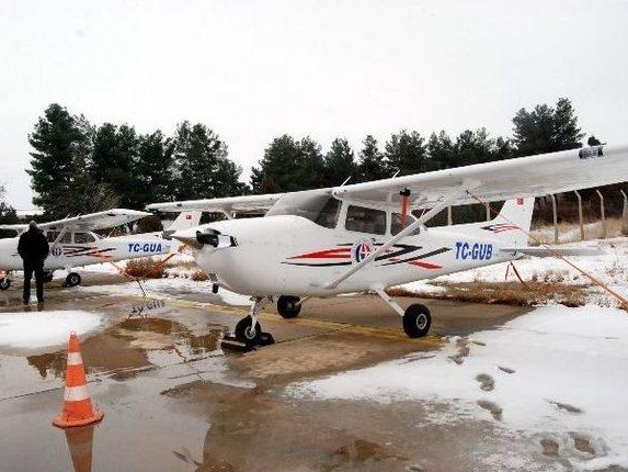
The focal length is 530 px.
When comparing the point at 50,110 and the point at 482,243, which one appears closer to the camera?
the point at 482,243

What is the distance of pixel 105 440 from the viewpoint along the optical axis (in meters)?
3.83

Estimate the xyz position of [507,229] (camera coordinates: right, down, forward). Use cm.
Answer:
(367, -11, 1019)

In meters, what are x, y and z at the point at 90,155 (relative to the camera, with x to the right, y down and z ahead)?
(-20.73, -7.47, 49.09)

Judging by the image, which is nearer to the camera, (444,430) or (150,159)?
(444,430)

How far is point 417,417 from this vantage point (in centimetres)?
420

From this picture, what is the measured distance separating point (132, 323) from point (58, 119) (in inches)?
1696

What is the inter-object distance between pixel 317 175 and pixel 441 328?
42248mm

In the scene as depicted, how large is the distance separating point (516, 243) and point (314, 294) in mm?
4999

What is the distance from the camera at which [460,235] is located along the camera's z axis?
30.6ft

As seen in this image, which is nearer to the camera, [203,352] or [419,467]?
[419,467]

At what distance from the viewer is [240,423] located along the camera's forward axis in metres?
4.16

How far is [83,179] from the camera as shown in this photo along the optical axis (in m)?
41.6

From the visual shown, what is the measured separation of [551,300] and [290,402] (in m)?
6.66

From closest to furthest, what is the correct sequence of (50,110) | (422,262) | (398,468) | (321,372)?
(398,468) → (321,372) → (422,262) → (50,110)

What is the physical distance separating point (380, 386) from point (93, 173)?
152 feet

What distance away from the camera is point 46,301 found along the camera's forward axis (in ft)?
39.7

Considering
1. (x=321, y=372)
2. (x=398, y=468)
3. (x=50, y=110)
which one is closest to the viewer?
(x=398, y=468)

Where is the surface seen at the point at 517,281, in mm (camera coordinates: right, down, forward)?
(4614, 1030, 12204)

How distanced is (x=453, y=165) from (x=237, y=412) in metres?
47.8

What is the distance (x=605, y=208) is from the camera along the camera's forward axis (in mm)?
36402

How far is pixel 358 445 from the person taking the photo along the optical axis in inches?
146

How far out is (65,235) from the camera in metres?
16.3
